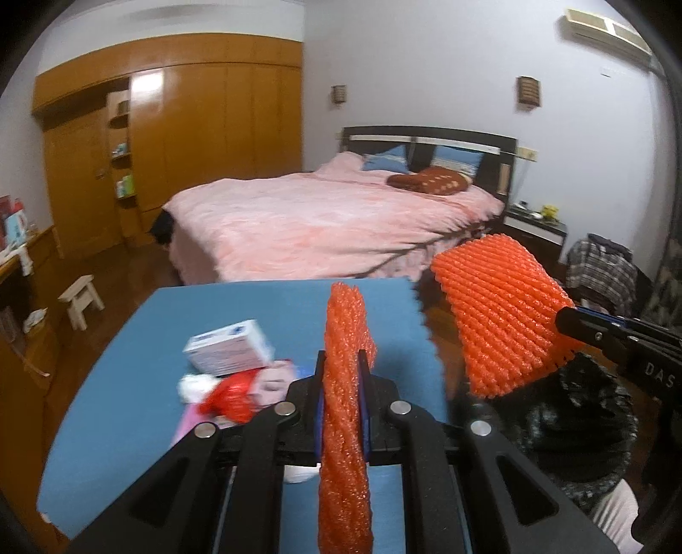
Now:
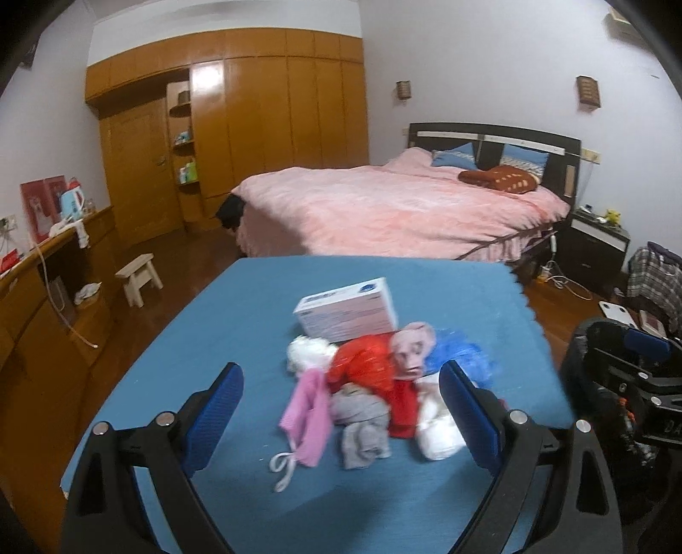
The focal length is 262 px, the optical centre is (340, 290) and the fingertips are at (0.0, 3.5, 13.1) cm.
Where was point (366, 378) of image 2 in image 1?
[229, 413]
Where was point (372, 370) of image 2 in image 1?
[231, 407]
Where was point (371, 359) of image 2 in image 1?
[231, 398]
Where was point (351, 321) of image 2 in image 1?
[229, 359]
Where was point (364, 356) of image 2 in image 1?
[226, 395]
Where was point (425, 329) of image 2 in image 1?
[286, 367]
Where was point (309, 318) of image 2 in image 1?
[196, 356]
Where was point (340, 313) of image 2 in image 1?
[218, 352]
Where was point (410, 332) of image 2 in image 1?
[270, 371]
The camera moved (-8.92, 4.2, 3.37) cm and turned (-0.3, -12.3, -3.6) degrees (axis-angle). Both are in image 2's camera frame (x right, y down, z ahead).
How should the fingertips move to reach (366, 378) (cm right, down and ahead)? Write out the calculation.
In image 1: (229, 413)
Lens distortion: too large to triangulate
Estimated depth ~ 20.7 cm
Right of the camera ~ 2.1 cm
Down from the camera ~ 7.3 cm
From the fingertips = (right, down, depth) - fingertips = (2.1, 7.3, 20.7) - (0.0, 3.5, 13.1) = (2.1, 3.8, 7.6) cm
If I closed now, would that point be between the fingertips? no
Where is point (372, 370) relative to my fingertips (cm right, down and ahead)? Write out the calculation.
In image 1: (231, 407)
Lens distortion: too large to triangulate
Estimated depth ~ 20.7 cm
Right of the camera ~ 2.6 cm
Down from the camera ~ 6.5 cm
From the fingertips = (right, down, depth) - fingertips = (2.6, 6.5, 20.7) - (0.0, 3.5, 13.1) = (2.6, 3.0, 7.6) cm
If I closed now, would that point be between the fingertips? no
